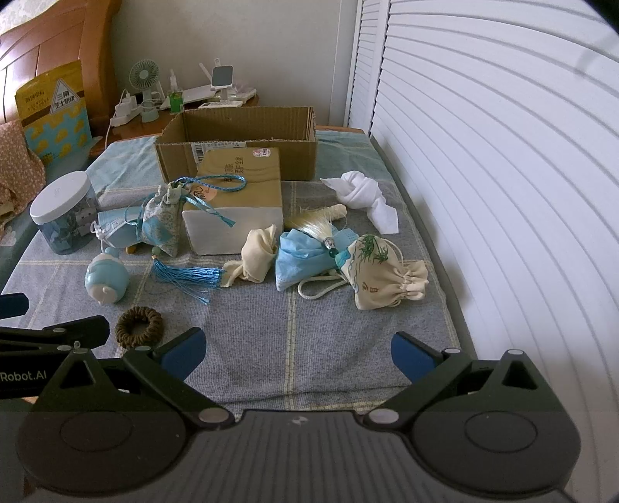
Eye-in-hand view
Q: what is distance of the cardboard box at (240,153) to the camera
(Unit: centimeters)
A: 32.1 centimeters
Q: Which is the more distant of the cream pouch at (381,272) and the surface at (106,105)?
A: the surface at (106,105)
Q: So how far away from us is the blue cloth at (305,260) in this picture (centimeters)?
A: 24.5 centimeters
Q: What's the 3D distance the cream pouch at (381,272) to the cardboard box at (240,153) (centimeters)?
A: 21.5 centimeters
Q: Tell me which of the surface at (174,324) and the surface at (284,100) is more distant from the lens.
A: the surface at (284,100)
